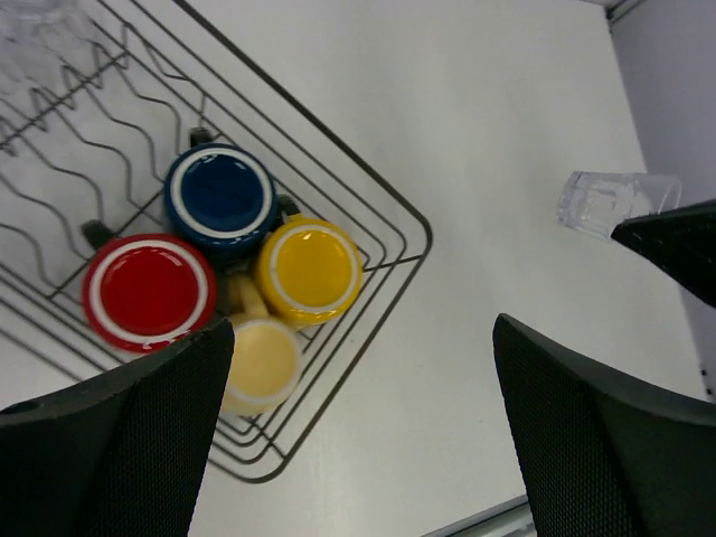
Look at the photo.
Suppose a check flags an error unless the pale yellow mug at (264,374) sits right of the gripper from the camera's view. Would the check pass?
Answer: no
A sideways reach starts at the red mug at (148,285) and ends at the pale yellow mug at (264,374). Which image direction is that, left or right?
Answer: right
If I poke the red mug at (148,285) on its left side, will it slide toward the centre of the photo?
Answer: yes
